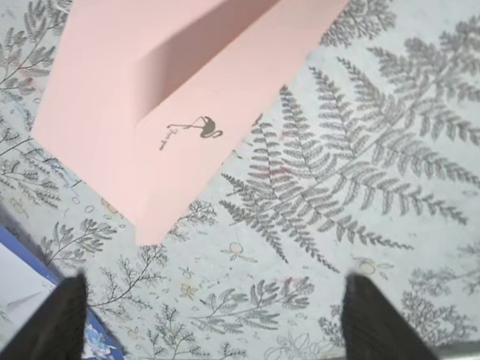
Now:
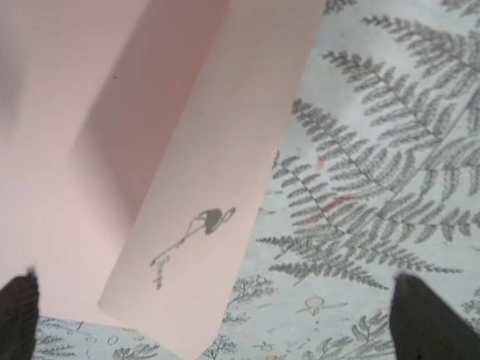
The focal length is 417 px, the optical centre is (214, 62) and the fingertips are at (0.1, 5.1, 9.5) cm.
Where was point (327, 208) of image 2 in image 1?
[273, 172]
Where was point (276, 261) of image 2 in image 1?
[226, 198]
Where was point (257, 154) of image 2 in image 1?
[249, 105]
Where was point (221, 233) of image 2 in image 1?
[207, 144]
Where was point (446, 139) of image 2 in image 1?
[358, 158]
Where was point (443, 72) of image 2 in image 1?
[369, 111]
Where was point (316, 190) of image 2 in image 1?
[272, 154]
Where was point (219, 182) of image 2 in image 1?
[222, 103]
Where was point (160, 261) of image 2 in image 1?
[171, 128]
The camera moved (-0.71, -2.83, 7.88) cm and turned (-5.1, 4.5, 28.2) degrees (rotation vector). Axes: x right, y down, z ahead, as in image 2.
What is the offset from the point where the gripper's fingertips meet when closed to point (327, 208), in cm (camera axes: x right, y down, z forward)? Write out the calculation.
In image 1: (273, 172)
Lens distortion: small
Corrected for the turn = (273, 172) rotated by (5.1, -4.5, -28.2) degrees = (275, 102)
Shift in y = 102 - 208 = -106 px
Pixels from centre = 102 - 62 = 40 px
Depth = (focal length * move down - pixels from centre * move ahead) / shift = (417 * (-2.83) - 40 * 7.88) / (-106) = (-1180.11 - 315.2) / (-106) = -1495.31 / (-106) = 14.1 cm
Right of the camera: about 3.8 cm
Down from the camera: about 4.7 cm
Offset = (right, down, depth) - fingertips = (3.8, 4.7, 14.1) - (0.1, 5.1, 9.5) = (3.7, -0.4, 4.6) cm
Would closing now pinch that exact spot? no
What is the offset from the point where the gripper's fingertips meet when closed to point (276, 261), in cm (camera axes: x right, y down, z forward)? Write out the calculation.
In image 1: (226, 198)
Lens distortion: small
Corrected for the turn = (226, 198) rotated by (5.1, -4.5, -28.2) degrees = (247, 146)
Shift in y = 146 - 261 = -115 px
Pixels from centre = 146 - 62 = 84 px
Depth = (focal length * move down - pixels from centre * move ahead) / shift = (417 * (-2.83) - 84 * 7.88) / (-115) = (-1180.11 - 661.92) / (-115) = -1842.03 / (-115) = 16.0 cm
Right of the camera: about 2.4 cm
Down from the camera: about 7.1 cm
Offset = (right, down, depth) - fingertips = (2.4, 7.1, 16.0) - (0.1, 5.1, 9.5) = (2.3, 2.0, 6.5) cm
Would closing now pinch that exact spot? no
